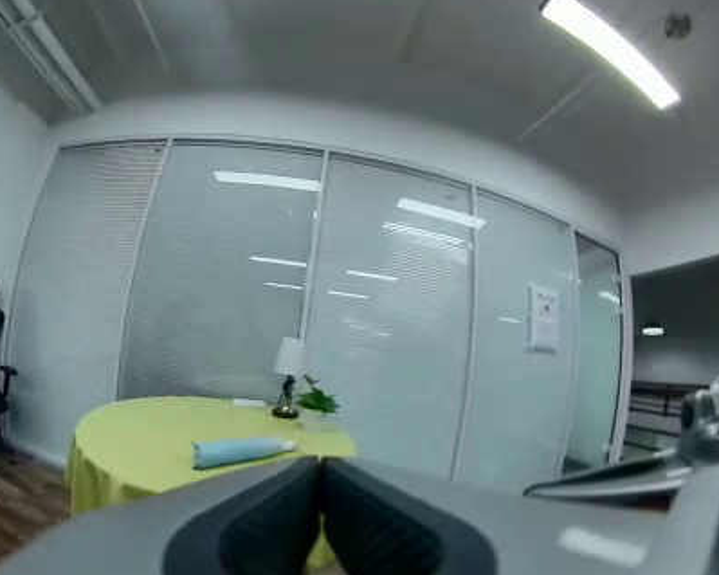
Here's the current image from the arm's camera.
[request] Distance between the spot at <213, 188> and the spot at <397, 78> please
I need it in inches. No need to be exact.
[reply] About 71 in.
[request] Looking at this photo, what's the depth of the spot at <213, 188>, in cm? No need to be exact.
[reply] The spot at <213, 188> sits about 155 cm away.
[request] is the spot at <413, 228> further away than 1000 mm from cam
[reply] Yes
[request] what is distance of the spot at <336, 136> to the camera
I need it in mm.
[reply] Its depth is about 1840 mm.
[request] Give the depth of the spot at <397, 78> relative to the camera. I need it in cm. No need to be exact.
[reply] About 211 cm.
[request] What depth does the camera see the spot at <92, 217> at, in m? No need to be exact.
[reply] I'd say 1.30 m.
